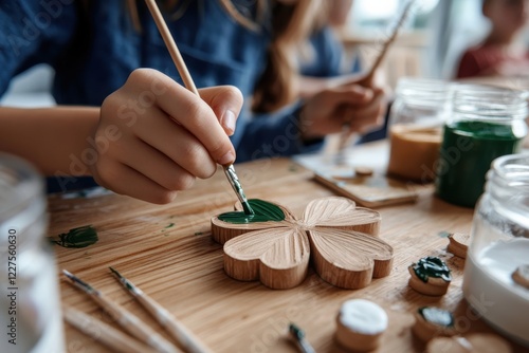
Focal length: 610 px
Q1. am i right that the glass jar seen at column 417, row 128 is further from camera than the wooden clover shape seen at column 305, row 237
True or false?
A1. True.

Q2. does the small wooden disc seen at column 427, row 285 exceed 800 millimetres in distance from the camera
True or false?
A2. False.

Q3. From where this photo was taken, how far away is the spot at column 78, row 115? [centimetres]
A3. 43.4 centimetres.

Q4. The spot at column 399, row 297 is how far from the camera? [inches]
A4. 14.2 inches.

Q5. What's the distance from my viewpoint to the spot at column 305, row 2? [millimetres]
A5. 724 millimetres.

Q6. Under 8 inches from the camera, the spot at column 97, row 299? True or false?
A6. False.

